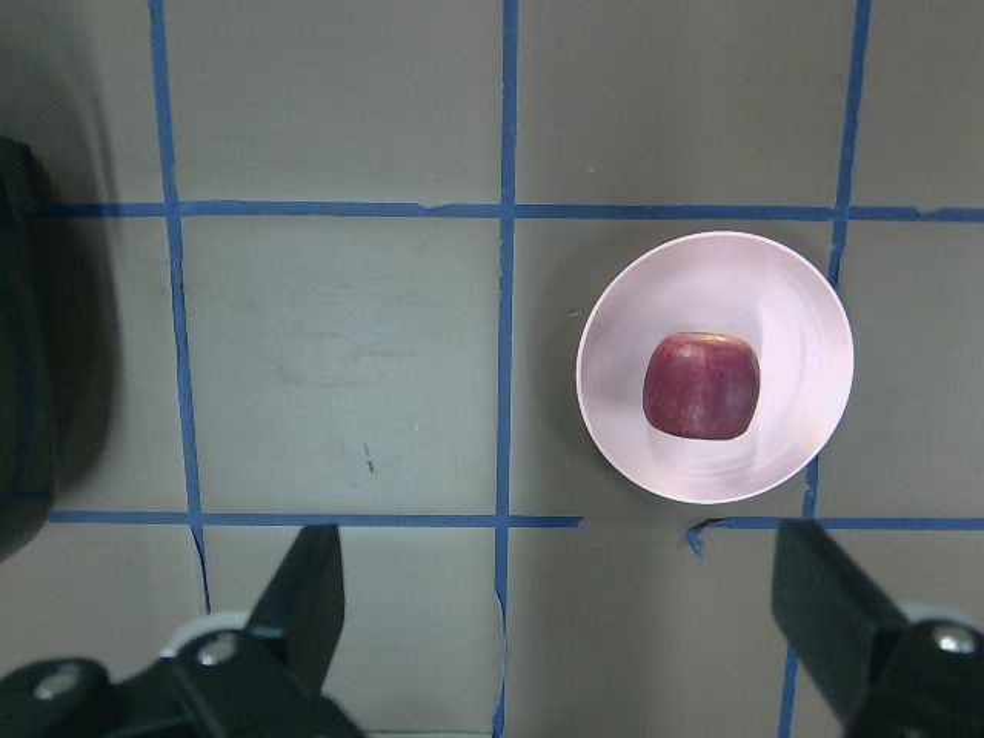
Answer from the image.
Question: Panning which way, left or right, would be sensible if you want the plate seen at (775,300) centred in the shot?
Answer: Right

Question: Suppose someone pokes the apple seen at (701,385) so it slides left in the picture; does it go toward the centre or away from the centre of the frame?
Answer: Toward the centre

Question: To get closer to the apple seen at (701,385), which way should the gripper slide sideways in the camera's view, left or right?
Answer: Right

